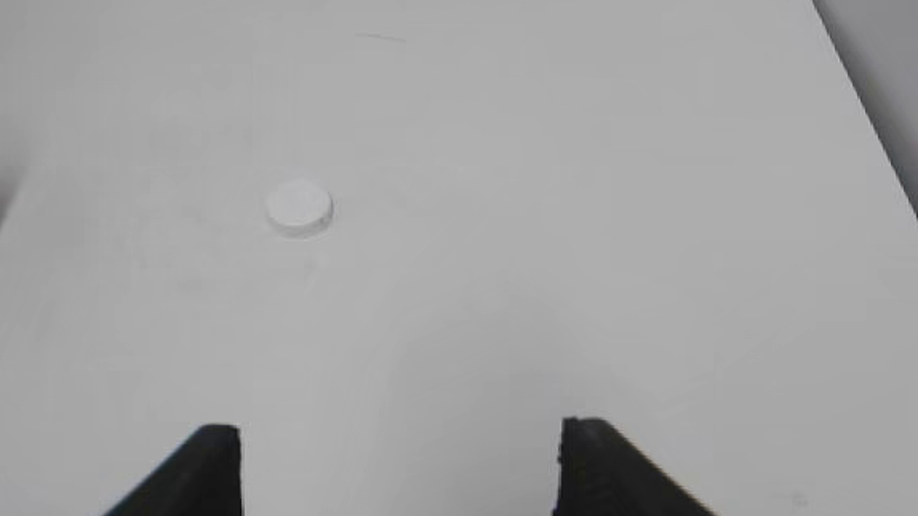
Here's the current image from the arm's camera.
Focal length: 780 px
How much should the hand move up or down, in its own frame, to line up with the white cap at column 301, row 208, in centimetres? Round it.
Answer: 6 down
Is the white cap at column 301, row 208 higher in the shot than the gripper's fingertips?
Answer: yes
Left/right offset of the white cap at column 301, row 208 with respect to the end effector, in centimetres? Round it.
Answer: 5 to the left
